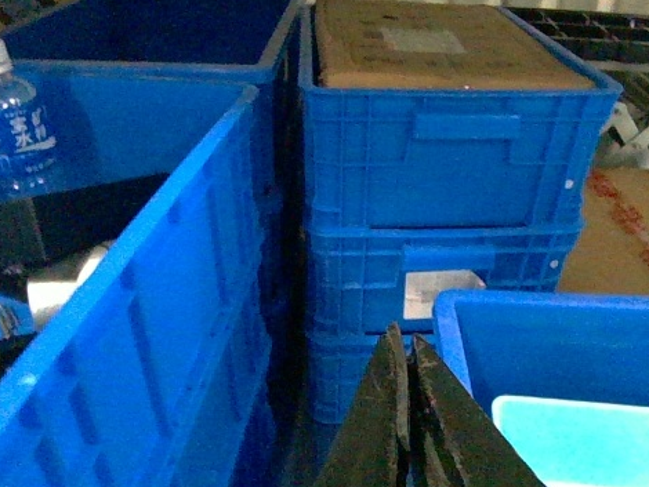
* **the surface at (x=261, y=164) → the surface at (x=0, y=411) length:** 41.3 centimetres.
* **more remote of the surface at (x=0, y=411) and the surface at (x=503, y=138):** The surface at (x=503, y=138).
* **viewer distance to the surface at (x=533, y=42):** 71.2 centimetres.
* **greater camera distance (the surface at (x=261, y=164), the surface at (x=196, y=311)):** The surface at (x=261, y=164).
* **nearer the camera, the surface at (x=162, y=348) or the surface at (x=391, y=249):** The surface at (x=162, y=348).
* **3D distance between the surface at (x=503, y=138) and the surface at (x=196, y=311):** 34.0 centimetres.
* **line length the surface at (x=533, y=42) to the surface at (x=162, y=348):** 60.9 centimetres.
